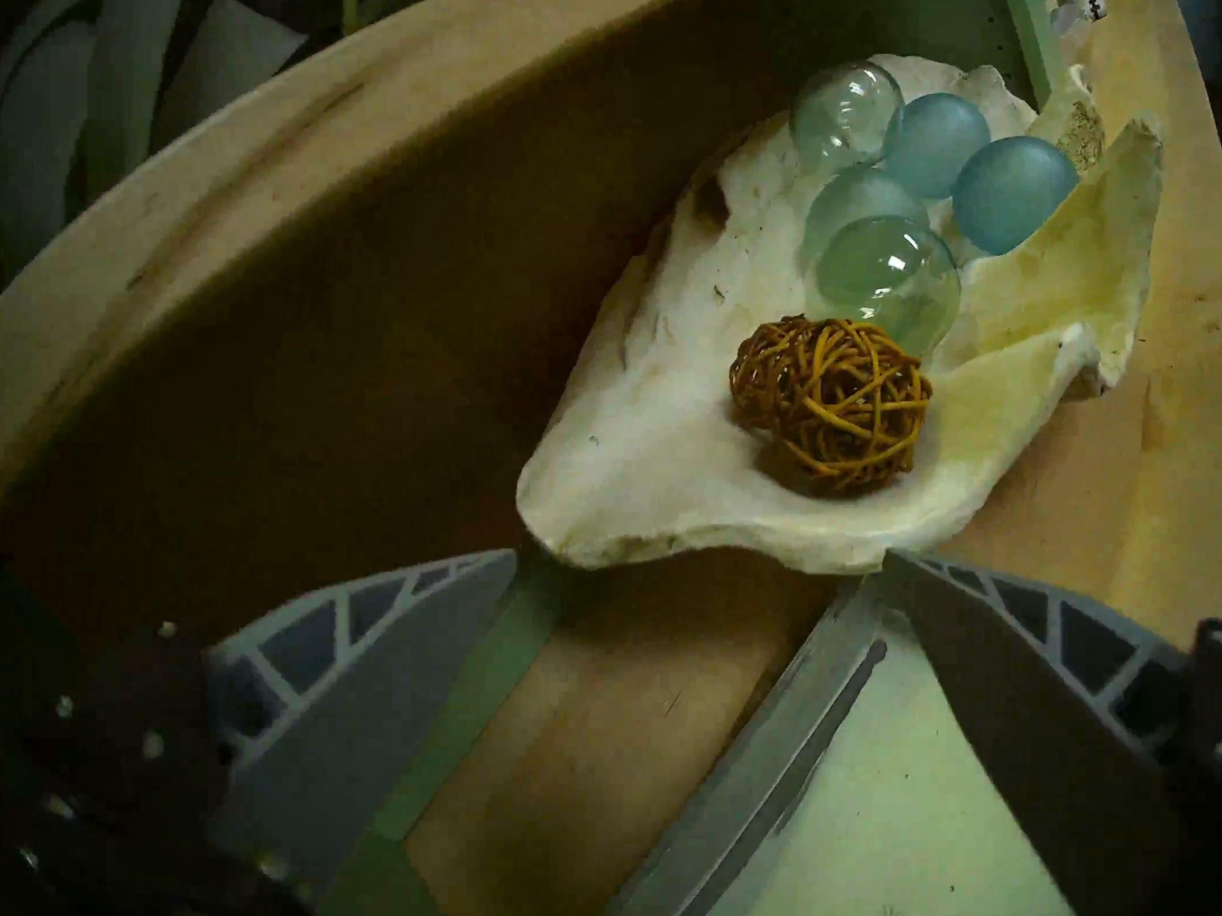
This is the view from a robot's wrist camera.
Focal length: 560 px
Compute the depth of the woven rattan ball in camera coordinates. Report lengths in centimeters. 24.9 centimeters
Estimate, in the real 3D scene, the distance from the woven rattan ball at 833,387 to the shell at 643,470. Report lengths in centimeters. 11.9 centimeters
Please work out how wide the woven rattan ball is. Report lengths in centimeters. 7.1 centimeters
